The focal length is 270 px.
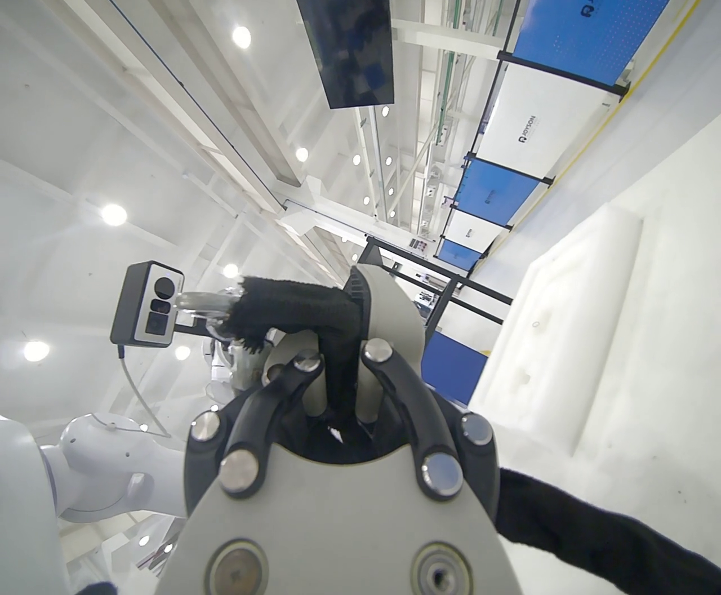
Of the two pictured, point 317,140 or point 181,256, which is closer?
point 181,256

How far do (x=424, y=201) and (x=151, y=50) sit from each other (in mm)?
5312

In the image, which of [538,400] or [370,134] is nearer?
[538,400]

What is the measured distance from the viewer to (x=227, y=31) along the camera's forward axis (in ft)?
8.859

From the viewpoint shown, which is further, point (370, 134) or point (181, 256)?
point (370, 134)

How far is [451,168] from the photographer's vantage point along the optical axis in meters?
5.743

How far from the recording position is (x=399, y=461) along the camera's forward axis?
6.4 cm

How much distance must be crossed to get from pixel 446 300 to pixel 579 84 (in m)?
3.038

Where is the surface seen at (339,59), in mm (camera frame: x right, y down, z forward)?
(-38, -2568, 2876)

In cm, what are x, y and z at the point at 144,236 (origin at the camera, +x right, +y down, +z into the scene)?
(-257.0, -69.5, 345.8)

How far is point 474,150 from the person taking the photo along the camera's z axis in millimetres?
3561

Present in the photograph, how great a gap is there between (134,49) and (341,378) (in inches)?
131.33

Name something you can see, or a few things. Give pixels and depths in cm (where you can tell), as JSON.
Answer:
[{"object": "lock", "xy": [201, 303]}, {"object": "foam tray", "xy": [562, 315], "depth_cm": 31.0}, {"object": "black cable", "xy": [292, 310]}]

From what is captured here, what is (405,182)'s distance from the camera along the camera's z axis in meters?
6.327

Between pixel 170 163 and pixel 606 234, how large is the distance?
4.191m

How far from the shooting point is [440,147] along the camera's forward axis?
18.751 ft

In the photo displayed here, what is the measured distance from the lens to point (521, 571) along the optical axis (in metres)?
0.221

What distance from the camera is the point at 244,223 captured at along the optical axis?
15.238ft
